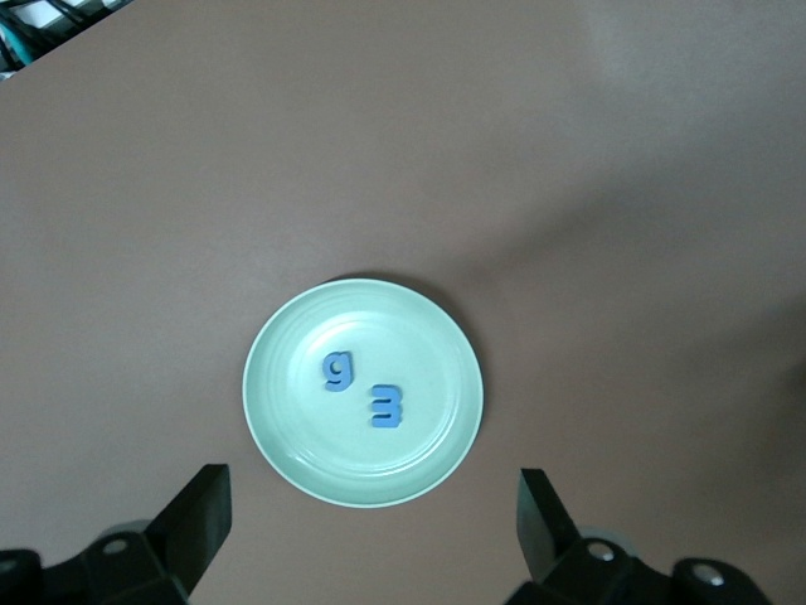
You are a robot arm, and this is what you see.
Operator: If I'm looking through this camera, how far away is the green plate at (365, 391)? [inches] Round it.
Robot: 17 inches
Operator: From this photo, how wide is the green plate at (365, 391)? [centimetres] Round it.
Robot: 20 centimetres
